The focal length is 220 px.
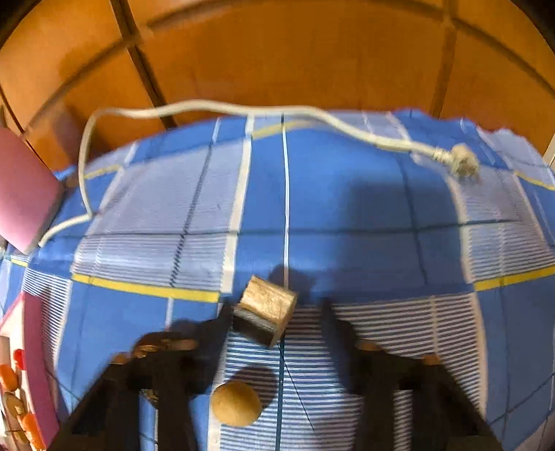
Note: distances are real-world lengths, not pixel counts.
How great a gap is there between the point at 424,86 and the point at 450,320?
277 millimetres

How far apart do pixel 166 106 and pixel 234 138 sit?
0.453 ft

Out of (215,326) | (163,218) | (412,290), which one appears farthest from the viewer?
(163,218)

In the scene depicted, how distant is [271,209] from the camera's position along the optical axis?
164 mm

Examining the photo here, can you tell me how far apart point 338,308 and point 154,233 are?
0.150m

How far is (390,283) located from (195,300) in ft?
0.406

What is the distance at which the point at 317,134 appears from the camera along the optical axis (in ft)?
0.609

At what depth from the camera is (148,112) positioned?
195mm

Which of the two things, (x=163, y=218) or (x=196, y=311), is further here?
(x=163, y=218)

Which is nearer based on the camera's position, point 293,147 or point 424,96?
point 293,147

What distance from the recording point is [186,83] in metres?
0.227

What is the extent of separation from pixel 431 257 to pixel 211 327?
0.143 metres

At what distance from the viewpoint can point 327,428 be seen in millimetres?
80

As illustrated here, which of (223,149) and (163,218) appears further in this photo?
(223,149)

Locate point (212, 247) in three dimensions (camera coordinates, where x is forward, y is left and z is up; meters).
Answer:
(0.152, 0.045, -0.015)

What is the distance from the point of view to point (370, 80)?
0.216 m

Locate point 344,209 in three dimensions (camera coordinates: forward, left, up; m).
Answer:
(0.155, -0.048, 0.012)

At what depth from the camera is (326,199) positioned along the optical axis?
0.161 metres

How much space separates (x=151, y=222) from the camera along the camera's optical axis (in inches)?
6.77

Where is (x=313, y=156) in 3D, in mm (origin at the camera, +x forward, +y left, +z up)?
(178, -30, 57)

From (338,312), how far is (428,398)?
0.253ft

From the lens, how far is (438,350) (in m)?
0.093

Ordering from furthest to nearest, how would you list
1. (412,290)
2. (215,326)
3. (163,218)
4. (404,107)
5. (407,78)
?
(404,107) > (407,78) > (163,218) > (412,290) > (215,326)
